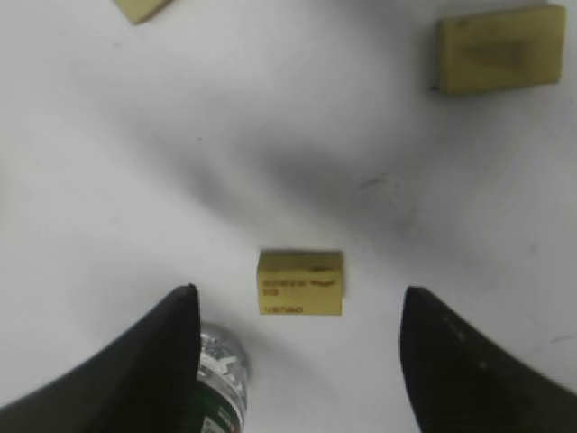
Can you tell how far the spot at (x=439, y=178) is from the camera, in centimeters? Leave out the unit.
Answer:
15.5
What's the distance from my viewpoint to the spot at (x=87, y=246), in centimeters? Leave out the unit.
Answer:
17.7
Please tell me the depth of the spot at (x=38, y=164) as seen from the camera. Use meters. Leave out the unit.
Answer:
0.163
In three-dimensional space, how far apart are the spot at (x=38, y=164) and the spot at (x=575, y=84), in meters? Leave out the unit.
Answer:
0.183
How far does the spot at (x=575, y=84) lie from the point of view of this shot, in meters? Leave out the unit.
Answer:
0.139
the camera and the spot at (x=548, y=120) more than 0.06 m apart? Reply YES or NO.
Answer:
YES.
